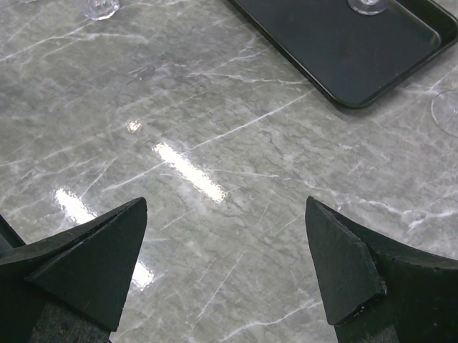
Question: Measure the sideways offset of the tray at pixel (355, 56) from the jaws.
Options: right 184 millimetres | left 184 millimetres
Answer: right 184 millimetres

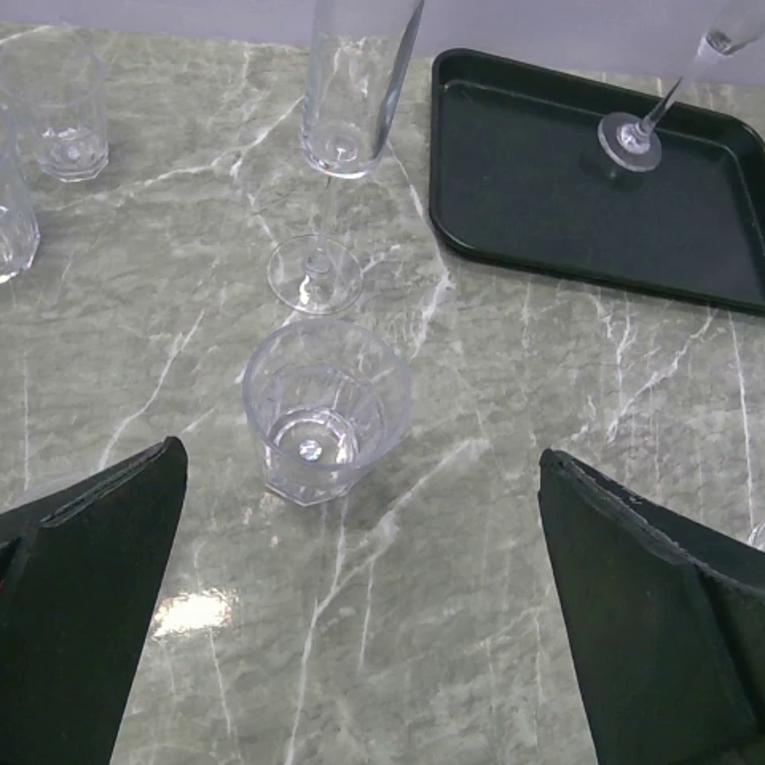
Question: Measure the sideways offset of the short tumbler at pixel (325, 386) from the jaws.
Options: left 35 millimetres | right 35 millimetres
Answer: left 35 millimetres

